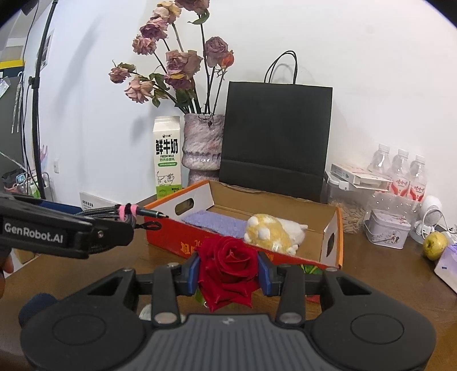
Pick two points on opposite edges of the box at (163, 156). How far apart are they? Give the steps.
Physical size ≈ 7.3 cm
Edge pixels: (153, 157), (181, 156)
Size in the image = √((181 − 153)² + (157 − 156)²) = 28 px
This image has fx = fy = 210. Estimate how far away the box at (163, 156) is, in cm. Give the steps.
Depth = focal length × physical size / size in the image = 210 × 7.3 / 28 = 54.8 cm
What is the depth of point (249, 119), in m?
0.466
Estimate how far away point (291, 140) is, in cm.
43.8
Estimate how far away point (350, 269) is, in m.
0.329
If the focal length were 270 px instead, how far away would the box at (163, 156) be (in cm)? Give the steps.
Depth = focal length × physical size / size in the image = 270 × 7.3 / 28 = 70.4 cm
